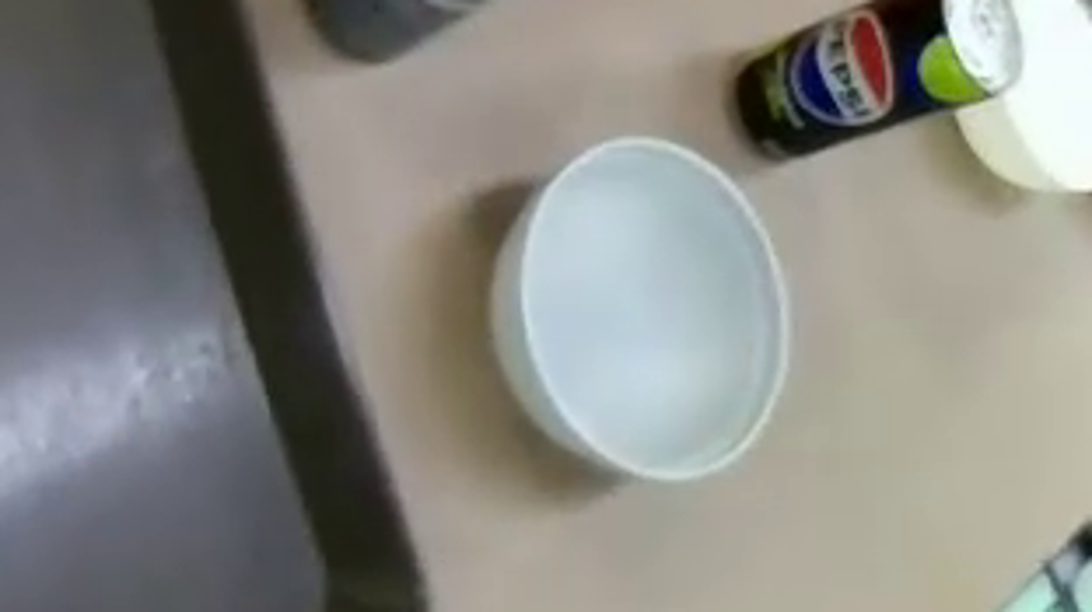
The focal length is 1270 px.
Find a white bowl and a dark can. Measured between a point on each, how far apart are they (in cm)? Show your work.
White bowl: at (638, 323), depth ≈ 46.1 cm
Dark can: at (929, 50), depth ≈ 45.0 cm
Gap in the image plane ≈ 14.4 cm
Depth gap = 46.1 - 45.0 = 1.1 cm
Straight-line distance = √(gap in the image plane² + depth gap²) = √(14.4² + 1.1²) = 14.4 cm
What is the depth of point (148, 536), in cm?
34.4
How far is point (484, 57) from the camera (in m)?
0.467
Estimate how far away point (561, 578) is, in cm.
44.5
